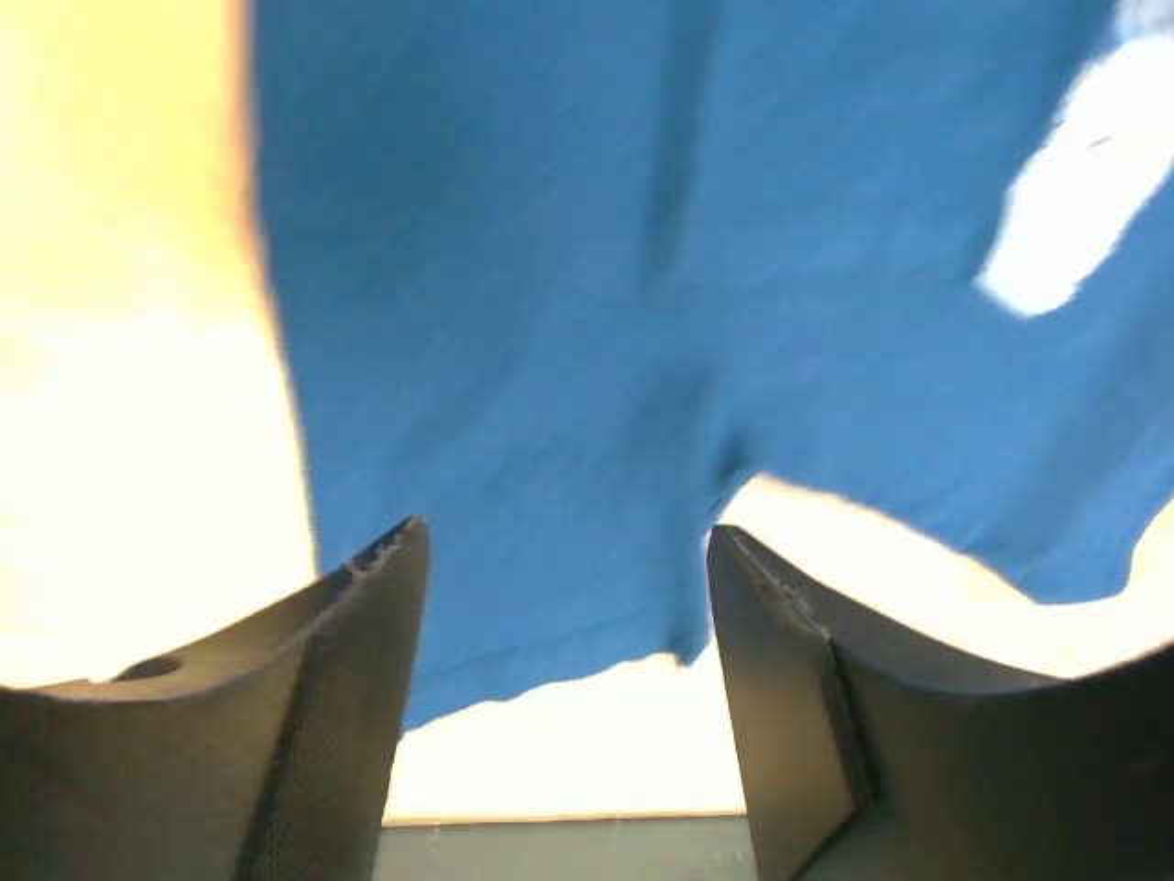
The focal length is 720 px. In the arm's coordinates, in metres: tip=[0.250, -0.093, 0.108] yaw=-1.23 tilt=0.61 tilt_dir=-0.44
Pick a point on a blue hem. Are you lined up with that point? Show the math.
Blue hem: at (551, 624)
Where the gripper would land if lowered vertically: (443, 386)
Error right in the picture ~ 0.036 m
Error up in the picture ~ -0.109 m
Picture right, in the arm's axes = (cos(yaw), sin(yaw)) = (cos(-1.23), sin(-1.23)) = (0.334, -0.942)
Picture up, in the arm's axes = (-sin(yaw), cos(yaw)) = (0.942, 0.334)
Move = error right * picture right + error up * picture up = 0.036 * (0.334, -0.942) + (-0.109) * (0.942, 0.334) = (-0.091, -0.070) m
Target = tip + move = (0.250, -0.093) + (-0.091, -0.070) = (0.159, -0.163) m
Distance to move = sqrt((-0.091)**2 + (-0.070)**2) = 0.115 m
Lined up (within 0.02 m)? 0.115 >= 0.02, so no
